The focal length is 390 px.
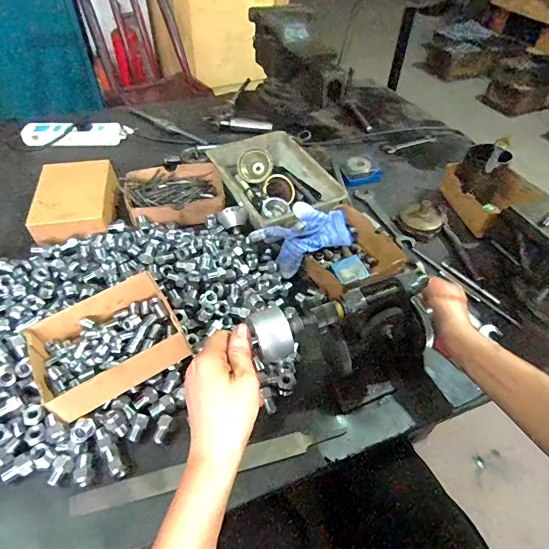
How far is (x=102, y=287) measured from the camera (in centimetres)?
58.5

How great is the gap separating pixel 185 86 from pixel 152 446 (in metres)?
1.867

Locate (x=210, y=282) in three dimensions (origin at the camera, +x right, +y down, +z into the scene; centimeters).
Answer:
(-9.3, 1.1, 56.7)

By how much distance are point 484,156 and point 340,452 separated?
598mm

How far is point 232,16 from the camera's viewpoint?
2.022 metres

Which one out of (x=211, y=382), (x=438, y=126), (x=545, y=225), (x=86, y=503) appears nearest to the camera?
(x=211, y=382)

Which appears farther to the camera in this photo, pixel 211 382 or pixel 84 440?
pixel 84 440

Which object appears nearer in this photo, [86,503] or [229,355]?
[229,355]

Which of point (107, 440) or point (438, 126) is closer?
point (107, 440)

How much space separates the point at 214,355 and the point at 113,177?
0.535 m

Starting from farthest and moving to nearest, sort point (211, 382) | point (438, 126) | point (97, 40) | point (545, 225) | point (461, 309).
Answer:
point (97, 40) > point (438, 126) > point (545, 225) > point (461, 309) > point (211, 382)

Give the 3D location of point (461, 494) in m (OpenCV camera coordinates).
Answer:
(0.477, 0.562, 1.002)

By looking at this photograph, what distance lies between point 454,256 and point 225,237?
40.6cm

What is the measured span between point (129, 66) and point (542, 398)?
204.1 centimetres

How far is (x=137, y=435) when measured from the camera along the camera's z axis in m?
0.440

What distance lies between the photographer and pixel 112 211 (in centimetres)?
70.0

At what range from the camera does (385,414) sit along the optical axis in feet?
1.607

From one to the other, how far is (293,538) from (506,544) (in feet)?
2.375

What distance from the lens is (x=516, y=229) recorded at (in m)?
0.619

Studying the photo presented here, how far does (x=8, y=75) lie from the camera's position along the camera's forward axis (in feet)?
6.064

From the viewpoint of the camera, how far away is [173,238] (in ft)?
2.046

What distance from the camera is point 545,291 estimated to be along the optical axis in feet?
1.892

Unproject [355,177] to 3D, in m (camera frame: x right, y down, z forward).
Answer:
(0.170, -0.202, 0.823)
